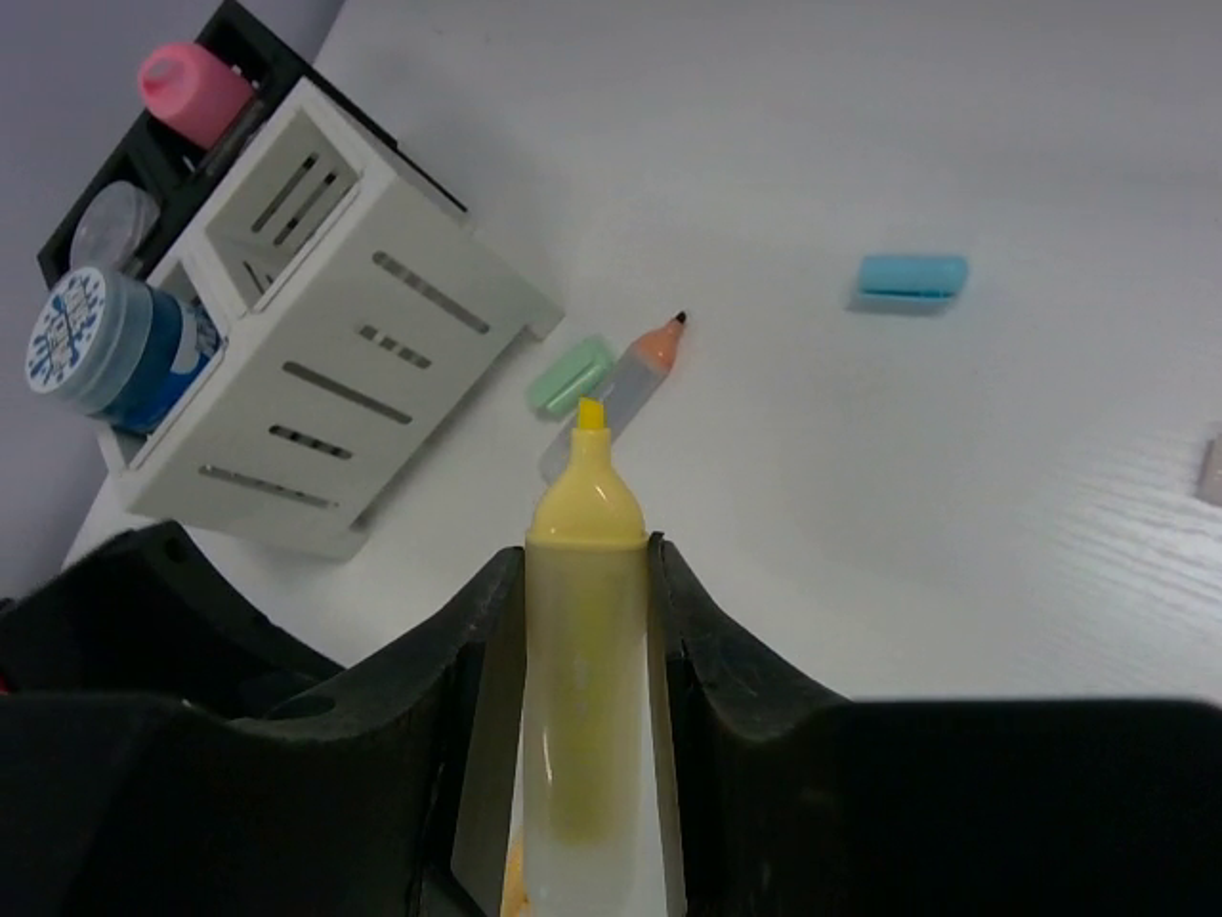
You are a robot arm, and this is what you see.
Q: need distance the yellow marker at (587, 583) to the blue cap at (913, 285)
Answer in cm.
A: 22.6
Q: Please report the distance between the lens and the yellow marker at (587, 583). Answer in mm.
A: 141
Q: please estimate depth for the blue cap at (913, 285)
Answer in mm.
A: 304
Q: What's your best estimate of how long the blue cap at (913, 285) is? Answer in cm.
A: 4.0
